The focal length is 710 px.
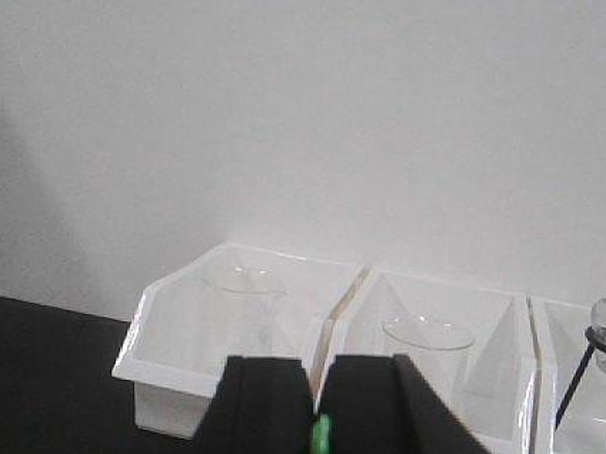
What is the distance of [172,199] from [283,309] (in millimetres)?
174

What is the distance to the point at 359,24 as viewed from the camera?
2.244 ft

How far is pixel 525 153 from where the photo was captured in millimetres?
668

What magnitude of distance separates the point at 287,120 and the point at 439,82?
156 mm

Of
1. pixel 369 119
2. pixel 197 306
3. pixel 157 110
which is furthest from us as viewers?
pixel 157 110

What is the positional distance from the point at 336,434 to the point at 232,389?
20 mm

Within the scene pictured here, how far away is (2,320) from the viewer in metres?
0.77

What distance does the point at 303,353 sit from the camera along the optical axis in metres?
0.55

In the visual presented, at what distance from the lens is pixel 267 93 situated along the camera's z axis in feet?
2.36

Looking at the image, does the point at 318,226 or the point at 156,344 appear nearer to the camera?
the point at 156,344

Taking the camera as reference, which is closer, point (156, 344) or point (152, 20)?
point (156, 344)

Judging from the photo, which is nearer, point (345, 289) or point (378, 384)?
point (378, 384)

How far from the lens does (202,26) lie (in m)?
0.72

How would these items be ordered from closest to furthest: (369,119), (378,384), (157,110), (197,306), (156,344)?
1. (378,384)
2. (156,344)
3. (197,306)
4. (369,119)
5. (157,110)

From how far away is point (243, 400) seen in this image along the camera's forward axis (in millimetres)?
106

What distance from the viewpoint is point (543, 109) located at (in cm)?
65.6

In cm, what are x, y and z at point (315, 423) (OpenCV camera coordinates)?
(0.2, 2.8, 10.1)

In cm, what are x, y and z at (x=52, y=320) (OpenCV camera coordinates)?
(-27.6, 10.3, 78.7)

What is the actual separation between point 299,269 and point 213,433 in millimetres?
637

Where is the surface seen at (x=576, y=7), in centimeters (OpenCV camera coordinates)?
(24.7, -19.9, 63.3)

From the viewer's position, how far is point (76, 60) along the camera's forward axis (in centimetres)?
76.7

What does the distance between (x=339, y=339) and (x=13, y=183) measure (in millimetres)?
468

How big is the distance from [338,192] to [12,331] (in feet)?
1.21
